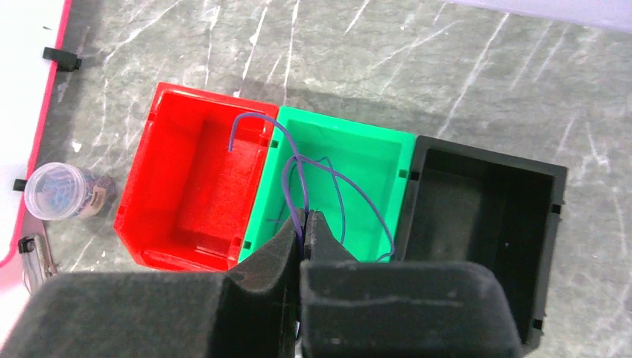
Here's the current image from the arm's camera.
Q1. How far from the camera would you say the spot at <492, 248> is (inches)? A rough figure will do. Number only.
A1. 13

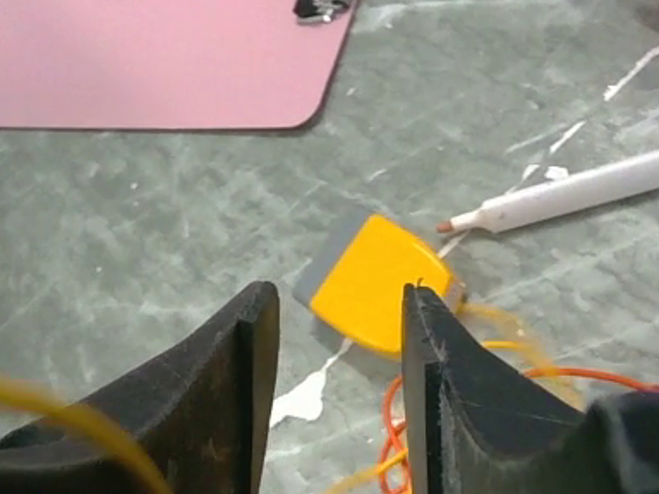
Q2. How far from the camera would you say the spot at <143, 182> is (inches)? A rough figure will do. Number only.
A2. 15

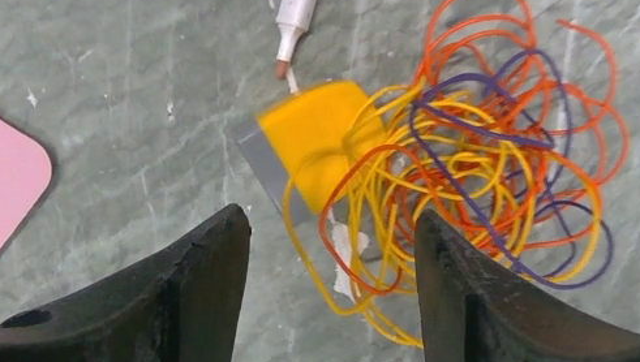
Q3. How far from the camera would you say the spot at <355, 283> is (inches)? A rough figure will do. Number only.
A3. 10

